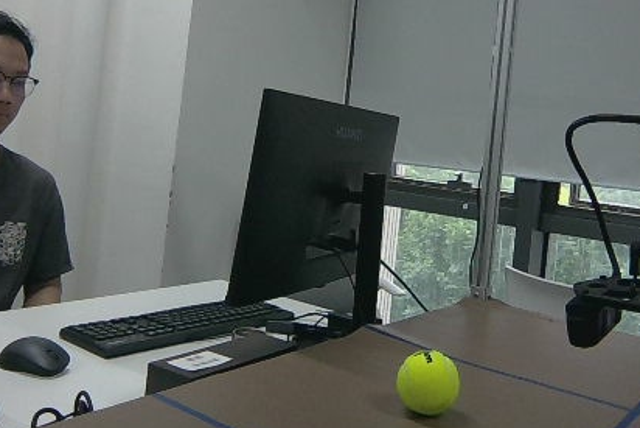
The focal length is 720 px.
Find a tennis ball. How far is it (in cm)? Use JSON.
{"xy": [429, 383], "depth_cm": 76.3}
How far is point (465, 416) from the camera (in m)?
0.79
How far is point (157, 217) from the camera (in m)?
2.35
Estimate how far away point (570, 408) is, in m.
0.85
